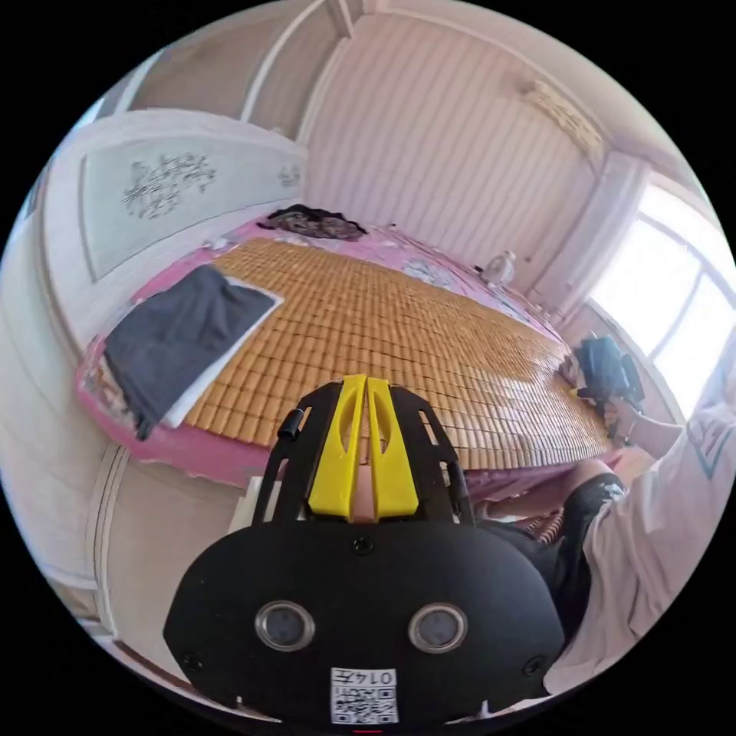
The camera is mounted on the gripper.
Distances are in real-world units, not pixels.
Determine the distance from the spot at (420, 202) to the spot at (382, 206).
That's roughly 34.7 centimeters.
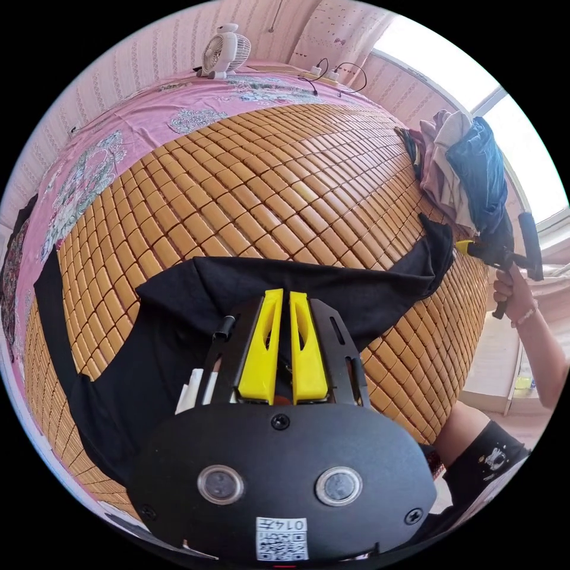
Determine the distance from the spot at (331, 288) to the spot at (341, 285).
That's roughly 1.4 centimeters.
